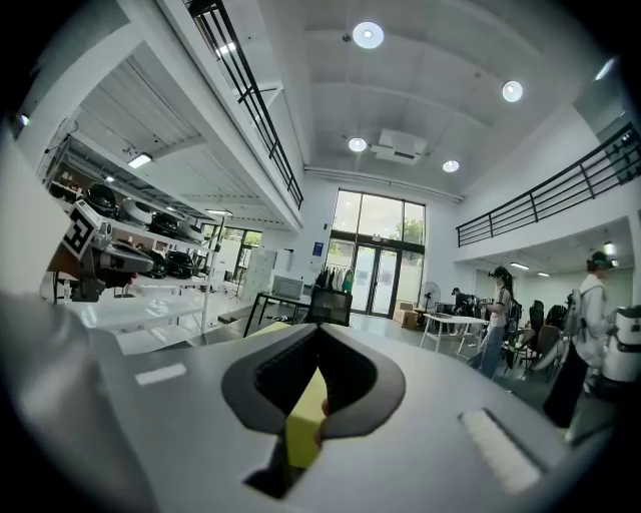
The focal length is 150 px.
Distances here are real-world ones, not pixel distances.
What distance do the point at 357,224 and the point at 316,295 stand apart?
3.881 meters

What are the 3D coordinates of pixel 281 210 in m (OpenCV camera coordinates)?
(-0.885, -0.907, 3.318)

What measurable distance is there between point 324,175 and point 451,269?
5570 millimetres

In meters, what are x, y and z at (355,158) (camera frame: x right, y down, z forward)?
(1.283, -3.466, 5.124)

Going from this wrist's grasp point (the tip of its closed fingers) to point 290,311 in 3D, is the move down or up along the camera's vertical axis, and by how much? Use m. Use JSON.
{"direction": "down", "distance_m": 1.595}

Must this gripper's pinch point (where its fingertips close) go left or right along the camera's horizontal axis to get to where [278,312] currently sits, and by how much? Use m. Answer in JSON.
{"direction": "left", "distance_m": 1.056}

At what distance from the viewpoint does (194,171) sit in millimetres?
2335

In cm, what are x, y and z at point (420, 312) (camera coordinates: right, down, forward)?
(301.6, 186.6, 394.2)

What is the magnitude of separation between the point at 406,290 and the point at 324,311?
13.723 ft

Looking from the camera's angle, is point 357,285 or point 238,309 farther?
point 357,285

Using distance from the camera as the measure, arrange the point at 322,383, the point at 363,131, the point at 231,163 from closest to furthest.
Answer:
the point at 322,383 < the point at 231,163 < the point at 363,131

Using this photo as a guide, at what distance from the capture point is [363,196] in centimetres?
529.4

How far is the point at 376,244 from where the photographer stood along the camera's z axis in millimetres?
4925

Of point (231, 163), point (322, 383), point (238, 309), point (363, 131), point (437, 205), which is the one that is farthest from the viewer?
point (437, 205)

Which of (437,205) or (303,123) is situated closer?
(303,123)

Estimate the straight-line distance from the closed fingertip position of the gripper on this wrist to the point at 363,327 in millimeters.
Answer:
4037

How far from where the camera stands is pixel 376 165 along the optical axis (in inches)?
193.08

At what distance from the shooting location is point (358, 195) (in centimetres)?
530.7

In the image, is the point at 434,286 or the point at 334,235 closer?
the point at 434,286

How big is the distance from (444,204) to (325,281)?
17.469 ft

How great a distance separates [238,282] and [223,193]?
300.9 cm

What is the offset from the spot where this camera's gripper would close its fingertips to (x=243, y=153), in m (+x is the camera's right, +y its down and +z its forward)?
(-1.038, -1.370, 1.613)

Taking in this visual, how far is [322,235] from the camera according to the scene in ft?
16.388

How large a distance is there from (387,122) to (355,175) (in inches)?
77.50

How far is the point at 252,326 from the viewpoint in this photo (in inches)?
92.16

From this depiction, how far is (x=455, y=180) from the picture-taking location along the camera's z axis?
174.05 inches

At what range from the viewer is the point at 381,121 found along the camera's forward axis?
3478 mm
